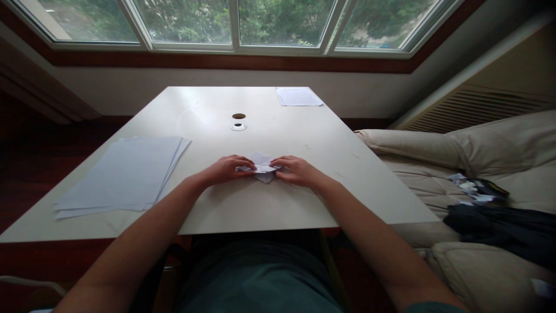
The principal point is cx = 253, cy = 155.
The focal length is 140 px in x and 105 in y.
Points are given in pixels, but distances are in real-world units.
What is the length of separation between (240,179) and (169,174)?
202mm

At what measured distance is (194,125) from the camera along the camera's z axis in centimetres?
55.9

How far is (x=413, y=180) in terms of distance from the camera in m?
0.788

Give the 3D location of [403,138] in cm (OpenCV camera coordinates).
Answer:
(97.2, -14.5, 87.9)

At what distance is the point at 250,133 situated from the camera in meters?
0.516

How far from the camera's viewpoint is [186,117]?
23.78 inches

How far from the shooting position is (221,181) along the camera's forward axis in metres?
0.318

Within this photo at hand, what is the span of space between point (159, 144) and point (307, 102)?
72.8cm

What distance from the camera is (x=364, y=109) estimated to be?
153.5 centimetres

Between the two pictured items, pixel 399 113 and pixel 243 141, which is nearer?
pixel 243 141

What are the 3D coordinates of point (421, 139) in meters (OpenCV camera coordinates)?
(1.082, -0.139, 0.871)

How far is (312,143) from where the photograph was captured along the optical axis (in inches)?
18.86

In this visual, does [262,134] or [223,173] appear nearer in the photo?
[223,173]

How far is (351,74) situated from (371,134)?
1.025 m

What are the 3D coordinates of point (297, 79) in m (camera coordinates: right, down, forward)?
(0.455, -1.060, 1.414)

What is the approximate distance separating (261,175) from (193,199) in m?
0.175

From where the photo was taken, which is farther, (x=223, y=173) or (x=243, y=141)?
(x=243, y=141)

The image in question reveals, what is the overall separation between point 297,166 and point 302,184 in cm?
5.5

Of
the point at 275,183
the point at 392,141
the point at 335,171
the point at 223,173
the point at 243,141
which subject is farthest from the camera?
the point at 392,141

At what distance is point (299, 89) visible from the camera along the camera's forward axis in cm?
85.4

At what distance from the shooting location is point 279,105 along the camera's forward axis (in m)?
0.694

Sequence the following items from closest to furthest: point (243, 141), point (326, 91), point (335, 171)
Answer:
point (335, 171), point (243, 141), point (326, 91)

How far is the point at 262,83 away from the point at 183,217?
160.4cm
